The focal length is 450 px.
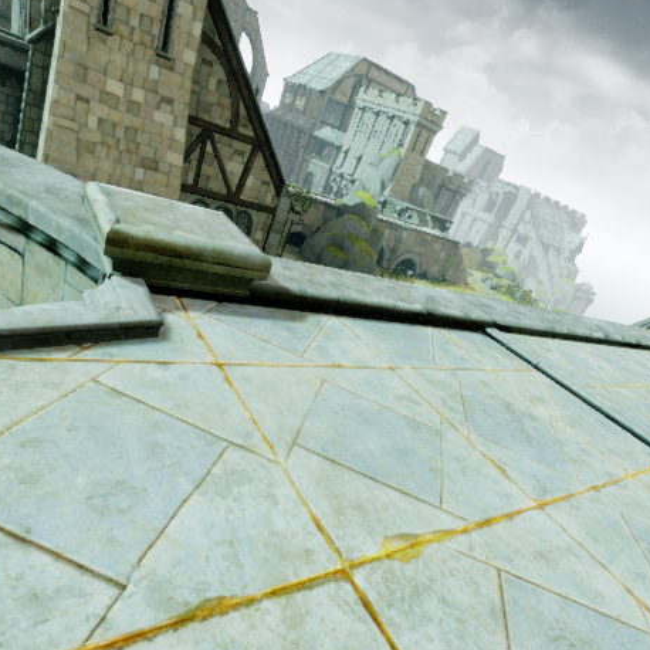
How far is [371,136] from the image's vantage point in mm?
62748

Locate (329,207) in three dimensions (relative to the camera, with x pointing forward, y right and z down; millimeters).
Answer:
(42667, 460, -10468)

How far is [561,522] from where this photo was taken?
2085 millimetres

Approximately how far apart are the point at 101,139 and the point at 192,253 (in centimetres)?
1396

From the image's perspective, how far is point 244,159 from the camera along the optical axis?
62.5 ft

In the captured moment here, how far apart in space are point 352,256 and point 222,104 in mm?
22114

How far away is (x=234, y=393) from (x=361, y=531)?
0.87 m

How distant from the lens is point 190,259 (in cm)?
269

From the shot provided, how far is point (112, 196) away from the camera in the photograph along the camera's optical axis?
9.45ft

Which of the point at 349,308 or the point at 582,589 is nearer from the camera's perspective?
the point at 582,589

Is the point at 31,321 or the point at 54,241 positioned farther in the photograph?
the point at 54,241

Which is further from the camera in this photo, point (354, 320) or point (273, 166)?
point (273, 166)

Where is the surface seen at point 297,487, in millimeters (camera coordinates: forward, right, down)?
(1685, -106, 625)

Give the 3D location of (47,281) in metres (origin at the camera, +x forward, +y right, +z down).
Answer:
(3.37, -2.02, -0.30)

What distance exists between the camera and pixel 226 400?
2.04 metres

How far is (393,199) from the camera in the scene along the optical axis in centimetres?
5679

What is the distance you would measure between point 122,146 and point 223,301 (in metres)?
13.9

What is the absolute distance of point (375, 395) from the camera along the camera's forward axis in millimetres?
2601

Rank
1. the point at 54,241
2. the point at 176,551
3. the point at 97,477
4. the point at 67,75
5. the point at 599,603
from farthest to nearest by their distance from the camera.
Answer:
the point at 67,75 → the point at 54,241 → the point at 599,603 → the point at 97,477 → the point at 176,551

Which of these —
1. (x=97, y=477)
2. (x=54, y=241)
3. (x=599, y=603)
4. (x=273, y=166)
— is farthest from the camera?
(x=273, y=166)

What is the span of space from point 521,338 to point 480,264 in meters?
71.0

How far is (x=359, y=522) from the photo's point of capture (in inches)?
64.1

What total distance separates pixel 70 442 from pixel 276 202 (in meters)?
20.0
